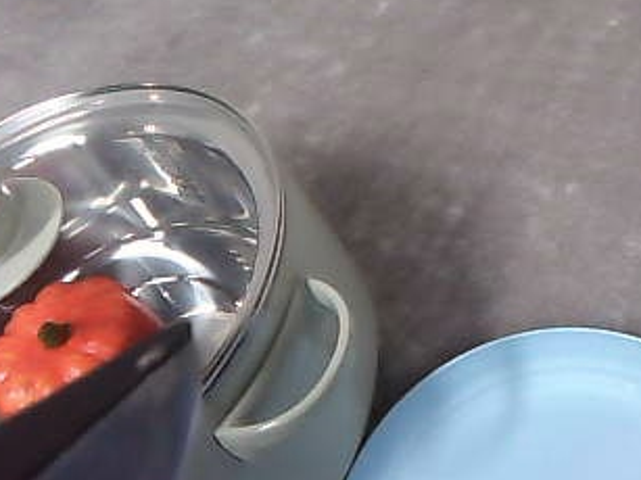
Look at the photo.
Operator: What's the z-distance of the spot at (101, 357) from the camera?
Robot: 43.3cm.
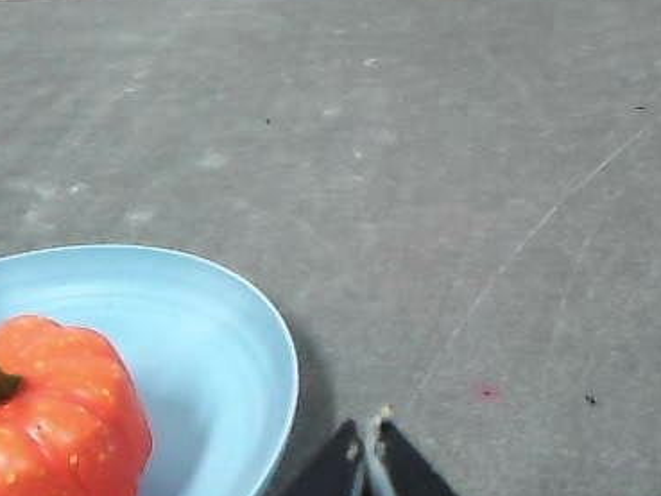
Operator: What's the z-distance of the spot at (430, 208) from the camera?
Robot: 40.3cm.
